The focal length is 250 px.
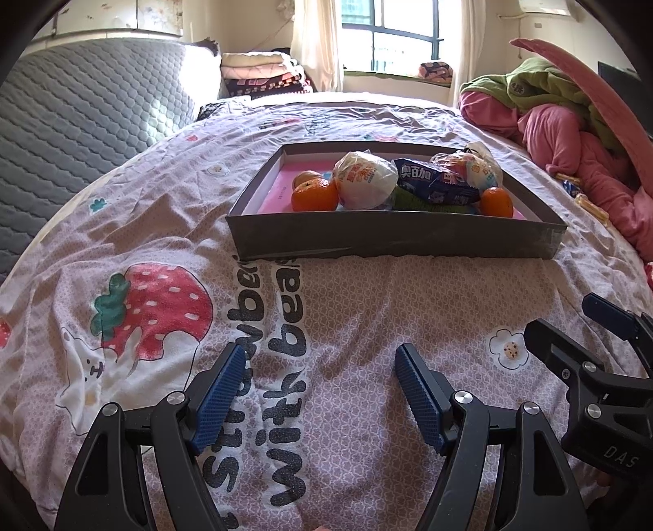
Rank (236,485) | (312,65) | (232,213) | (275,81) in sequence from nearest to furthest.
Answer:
(236,485)
(232,213)
(275,81)
(312,65)

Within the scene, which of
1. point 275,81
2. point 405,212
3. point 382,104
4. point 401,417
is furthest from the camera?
point 275,81

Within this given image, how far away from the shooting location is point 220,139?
457 millimetres

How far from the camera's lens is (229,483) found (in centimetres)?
7.6

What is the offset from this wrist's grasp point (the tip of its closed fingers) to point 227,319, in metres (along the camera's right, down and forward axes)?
(-0.056, -0.011, 0.011)

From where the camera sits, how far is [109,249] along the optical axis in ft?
0.683

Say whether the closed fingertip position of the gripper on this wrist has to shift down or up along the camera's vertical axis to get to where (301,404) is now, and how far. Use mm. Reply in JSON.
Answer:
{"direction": "down", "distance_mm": 23}

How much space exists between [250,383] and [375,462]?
0.231 ft

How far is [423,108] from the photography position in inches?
28.82

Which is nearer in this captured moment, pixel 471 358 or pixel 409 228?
pixel 471 358

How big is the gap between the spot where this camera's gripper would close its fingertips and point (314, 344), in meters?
0.005

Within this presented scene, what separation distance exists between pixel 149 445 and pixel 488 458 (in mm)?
140

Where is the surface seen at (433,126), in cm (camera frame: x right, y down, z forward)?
(30.8, -43.0, 55.8)

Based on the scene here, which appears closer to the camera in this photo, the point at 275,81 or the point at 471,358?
the point at 471,358

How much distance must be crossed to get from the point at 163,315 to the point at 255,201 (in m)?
0.139

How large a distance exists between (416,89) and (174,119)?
8.562ft

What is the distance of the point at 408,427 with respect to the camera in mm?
96

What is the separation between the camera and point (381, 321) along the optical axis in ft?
0.457

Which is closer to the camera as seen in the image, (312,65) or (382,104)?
(382,104)

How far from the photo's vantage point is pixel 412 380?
93mm

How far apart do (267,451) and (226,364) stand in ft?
0.139

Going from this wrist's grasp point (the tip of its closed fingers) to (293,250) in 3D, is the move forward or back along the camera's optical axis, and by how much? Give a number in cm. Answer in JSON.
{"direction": "forward", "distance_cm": 5.2}

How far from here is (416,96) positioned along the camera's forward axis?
2.177m

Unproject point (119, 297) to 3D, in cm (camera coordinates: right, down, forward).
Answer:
(-16.0, 1.4, 15.0)

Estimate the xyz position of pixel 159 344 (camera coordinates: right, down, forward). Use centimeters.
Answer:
(-9.6, 3.8, 12.2)

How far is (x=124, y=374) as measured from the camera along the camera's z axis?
0.370 feet

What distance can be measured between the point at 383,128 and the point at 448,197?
43.1 cm
